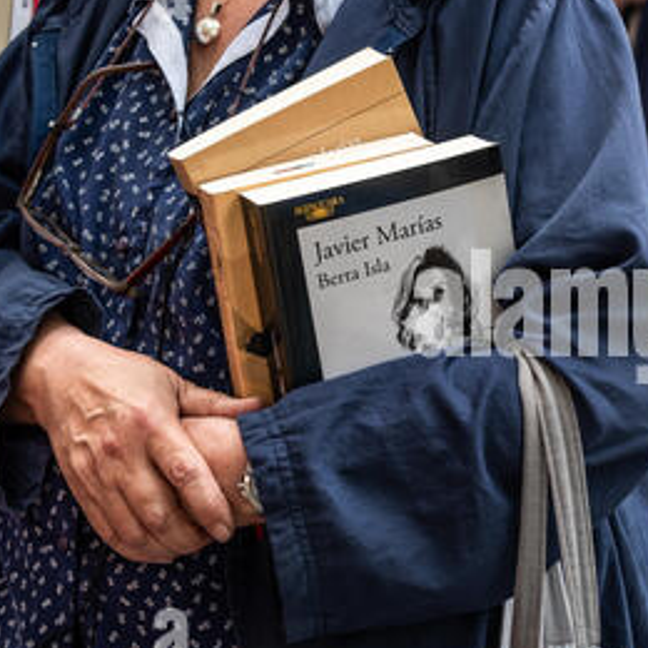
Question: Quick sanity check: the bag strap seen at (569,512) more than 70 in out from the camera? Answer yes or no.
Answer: No.

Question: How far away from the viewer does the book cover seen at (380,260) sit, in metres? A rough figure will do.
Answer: 1.32 m.

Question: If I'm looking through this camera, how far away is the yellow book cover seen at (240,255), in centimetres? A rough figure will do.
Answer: 130 cm.

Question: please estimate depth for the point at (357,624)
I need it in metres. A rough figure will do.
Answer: 1.31 m.

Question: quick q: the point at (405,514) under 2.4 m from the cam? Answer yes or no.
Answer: Yes.

